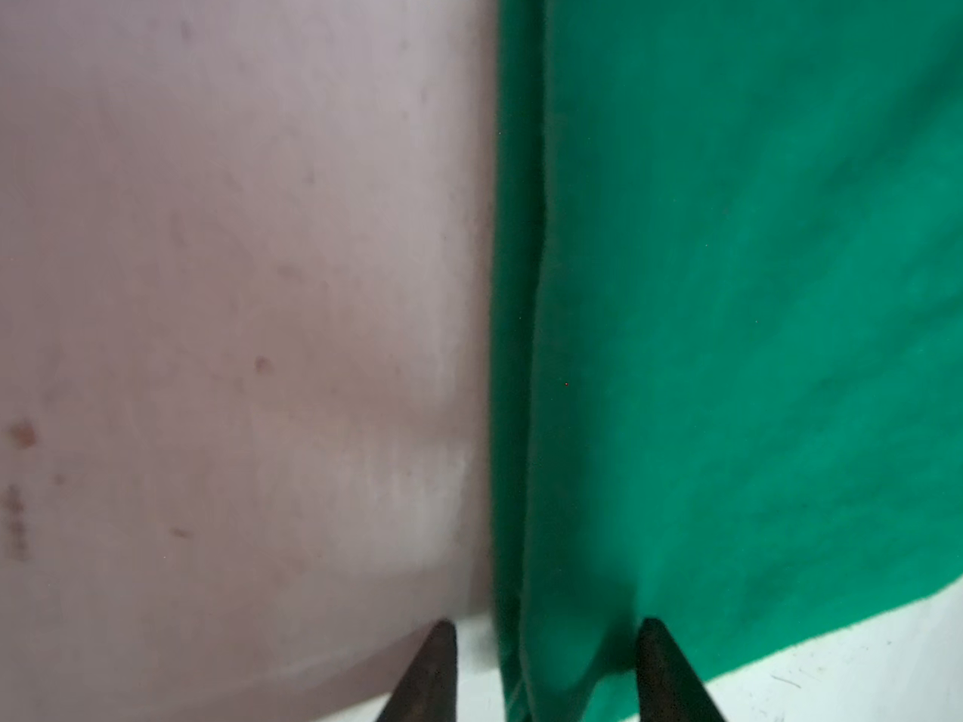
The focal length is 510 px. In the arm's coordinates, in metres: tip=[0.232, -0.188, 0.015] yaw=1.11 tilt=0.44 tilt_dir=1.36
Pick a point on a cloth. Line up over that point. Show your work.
Cloth: at (884, 161)
Going straight down, the gripper lands at: (541, 658)
Offset right in the picture ≈ 0.055 m
Offset up in the picture ≈ 0.081 m
Picture right, in the arm's axes = (cos(yaw), sin(yaw)) = (cos(1.11), sin(1.11)) = (0.445, 0.896)
Picture up, in the arm's axes = (-sin(yaw), cos(yaw)) = (-0.896, 0.445)
Move = offset right × picture right + offset up × picture up = 0.055 × (0.445, 0.896) + 0.081 × (-0.896, 0.445) = (-0.048, 0.085) m
New position = tip + move = (0.232, -0.188) + (-0.048, 0.085) = (0.184, -0.103) m
Length of the move = √((-0.048)² + 0.085²) = 0.098 m
Lined up already (within 0.02 m)? 0.098 ≥ 0.02, so no
